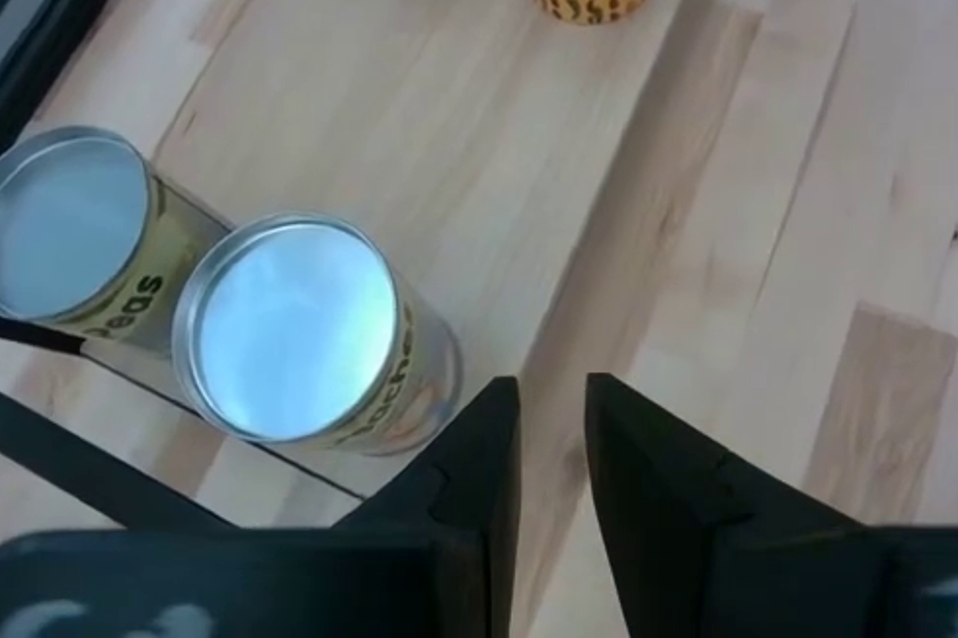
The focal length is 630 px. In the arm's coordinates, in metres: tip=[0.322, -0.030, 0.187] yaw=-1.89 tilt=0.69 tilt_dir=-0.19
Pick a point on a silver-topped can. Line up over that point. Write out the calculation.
Silver-topped can: at (84, 240)
Spot straight below the gripper: (561, 472)
Offset right in the picture ≈ -0.148 m
Offset up in the picture ≈ 0.063 m
Picture right, in the arm's axes = (cos(yaw), sin(yaw)) = (cos(-1.89), sin(-1.89)) = (-0.314, -0.949)
Picture up, in the arm's axes = (-sin(yaw), cos(yaw)) = (0.949, -0.314)
Move = offset right × picture right + offset up × picture up = -0.148 × (-0.314, -0.949) + 0.063 × (0.949, -0.314) = (0.106, 0.121) m
Target = tip + move = (0.322, -0.030) + (0.106, 0.121) = (0.428, 0.091) m
Length of the move = √(0.106² + 0.121²) = 0.161 m
Lined up to begin with (within 0.02 m)? 0.161 ≥ 0.02, so no
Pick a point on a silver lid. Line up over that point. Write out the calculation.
Silver lid: at (287, 305)
Spot straight below the gripper: (561, 472)
Offset right in the picture ≈ -0.077 m
Offset up in the picture ≈ 0.039 m
Picture right, in the arm's axes = (cos(yaw), sin(yaw)) = (cos(-1.89), sin(-1.89)) = (-0.314, -0.949)
Picture up, in the arm's axes = (-sin(yaw), cos(yaw)) = (0.949, -0.314)
Move = offset right × picture right + offset up × picture up = -0.077 × (-0.314, -0.949) + 0.039 × (0.949, -0.314) = (0.061, 0.061) m
Target = tip + move = (0.322, -0.030) + (0.061, 0.061) = (0.383, 0.031) m
Length of the move = √(0.061² + 0.061²) = 0.086 m
Lined up to begin with (within 0.02 m)? 0.086 ≥ 0.02, so no
